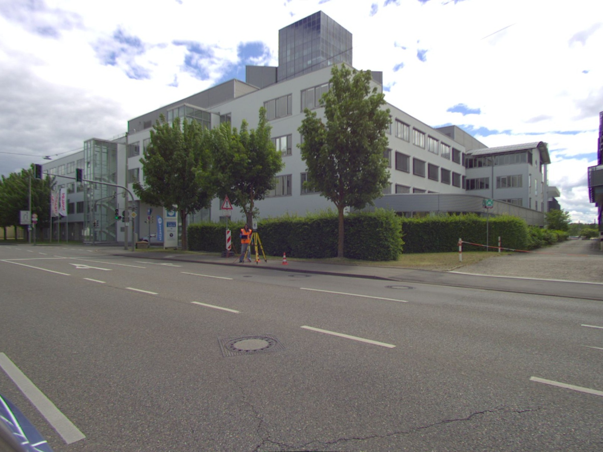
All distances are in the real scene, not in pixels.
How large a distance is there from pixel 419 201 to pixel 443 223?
569 centimetres

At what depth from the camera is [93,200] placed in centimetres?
5257

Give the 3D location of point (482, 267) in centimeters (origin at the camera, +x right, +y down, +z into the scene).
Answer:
(700, 157, 1447)

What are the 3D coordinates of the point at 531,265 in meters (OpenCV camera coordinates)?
(9.12, 1.53, 14.80)

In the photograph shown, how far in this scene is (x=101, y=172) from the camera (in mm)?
53412

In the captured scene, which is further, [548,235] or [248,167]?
[548,235]

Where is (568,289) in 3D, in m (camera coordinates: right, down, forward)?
(6.90, 1.59, 9.61)

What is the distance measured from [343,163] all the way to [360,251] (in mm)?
4266

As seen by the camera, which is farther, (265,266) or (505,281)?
(265,266)

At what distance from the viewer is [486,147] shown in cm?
7572

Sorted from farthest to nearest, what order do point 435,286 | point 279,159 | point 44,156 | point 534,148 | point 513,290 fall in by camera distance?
point 534,148 > point 44,156 > point 279,159 > point 435,286 > point 513,290

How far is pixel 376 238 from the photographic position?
1724 centimetres

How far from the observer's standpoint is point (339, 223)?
1754cm

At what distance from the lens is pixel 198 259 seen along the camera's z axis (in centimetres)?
2029

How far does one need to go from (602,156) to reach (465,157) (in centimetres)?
3137

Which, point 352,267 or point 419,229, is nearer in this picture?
point 352,267

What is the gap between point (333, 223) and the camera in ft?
62.3

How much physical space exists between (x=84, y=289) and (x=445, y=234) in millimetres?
20123

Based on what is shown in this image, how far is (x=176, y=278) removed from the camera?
1204cm

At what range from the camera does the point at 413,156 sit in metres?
46.2

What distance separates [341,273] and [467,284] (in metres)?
4.18

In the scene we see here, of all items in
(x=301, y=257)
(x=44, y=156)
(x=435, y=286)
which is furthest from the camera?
(x=44, y=156)

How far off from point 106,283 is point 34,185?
6187 cm
